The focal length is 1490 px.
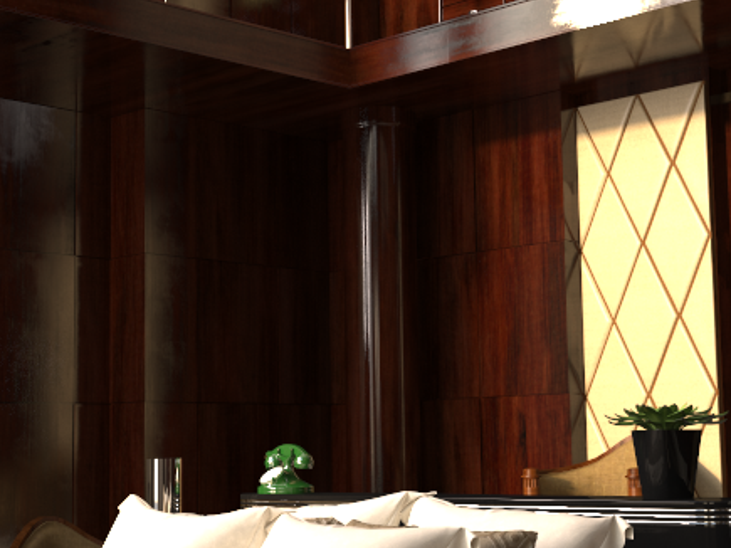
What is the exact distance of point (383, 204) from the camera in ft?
20.4

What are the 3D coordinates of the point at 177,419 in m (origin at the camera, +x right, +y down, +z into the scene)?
(-0.78, 0.60, 6.16)

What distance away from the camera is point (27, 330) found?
5965mm

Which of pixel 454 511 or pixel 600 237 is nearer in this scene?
pixel 454 511

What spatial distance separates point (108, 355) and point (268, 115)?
48.1 inches

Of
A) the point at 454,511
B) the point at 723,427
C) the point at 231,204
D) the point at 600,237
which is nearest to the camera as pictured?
the point at 454,511

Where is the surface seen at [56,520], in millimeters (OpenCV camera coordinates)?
(-1140, 908, 5490)

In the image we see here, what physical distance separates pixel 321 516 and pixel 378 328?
2.78m

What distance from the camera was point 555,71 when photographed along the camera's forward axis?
571 centimetres

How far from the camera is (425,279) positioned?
6448 mm

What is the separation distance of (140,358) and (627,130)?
7.11 feet

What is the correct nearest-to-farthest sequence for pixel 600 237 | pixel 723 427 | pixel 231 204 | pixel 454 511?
pixel 454 511 < pixel 723 427 < pixel 600 237 < pixel 231 204

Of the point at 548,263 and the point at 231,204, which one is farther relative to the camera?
the point at 231,204

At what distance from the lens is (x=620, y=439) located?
5787mm

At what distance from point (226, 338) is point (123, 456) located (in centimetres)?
67

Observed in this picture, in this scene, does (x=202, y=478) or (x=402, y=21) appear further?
(x=402, y=21)

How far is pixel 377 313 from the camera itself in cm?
615

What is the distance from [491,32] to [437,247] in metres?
1.25

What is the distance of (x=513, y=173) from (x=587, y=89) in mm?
455

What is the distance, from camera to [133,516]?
3.23 m

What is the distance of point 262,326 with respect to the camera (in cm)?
655

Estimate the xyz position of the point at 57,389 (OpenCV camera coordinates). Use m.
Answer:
(-1.25, 0.47, 6.04)

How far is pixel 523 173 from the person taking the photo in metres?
6.11
